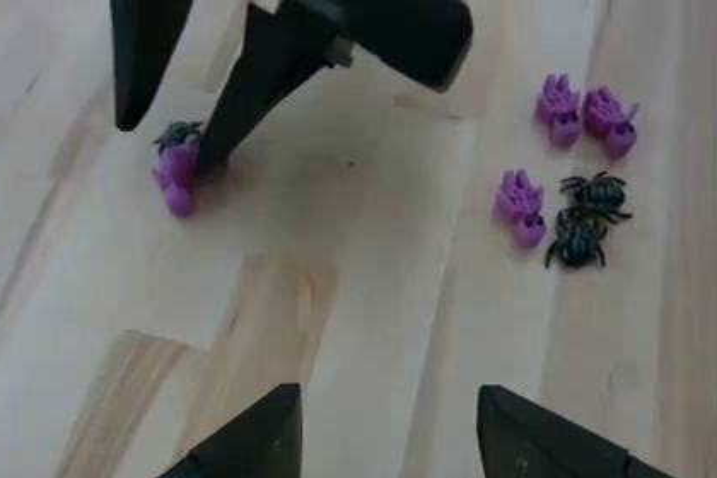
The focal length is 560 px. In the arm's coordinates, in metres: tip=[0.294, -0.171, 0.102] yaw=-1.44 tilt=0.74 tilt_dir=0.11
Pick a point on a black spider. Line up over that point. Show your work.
Black spider: at (581, 231)
Where the gripper would land: (366, 470)
Error right in the image ≈ 0.095 m
Error up in the image ≈ 0.098 m
Image right, in the arm's axes = (cos(yaw), sin(yaw)) = (cos(-1.44), sin(-1.44)) = (0.130, -0.991)
Image up, in the arm's axes = (-sin(yaw), cos(yaw)) = (0.991, 0.130)
Move = error right × image right + error up × image up = 0.095 × (0.130, -0.991) + 0.098 × (0.991, 0.130) = (0.109, -0.081) m
Goal = tip + move = (0.294, -0.171) + (0.109, -0.081) = (0.403, -0.252) m
Length of the move = √(0.109² + (-0.081)²) = 0.136 m
Lined up already (within 0.02 m)? 0.136 ≥ 0.02, so no
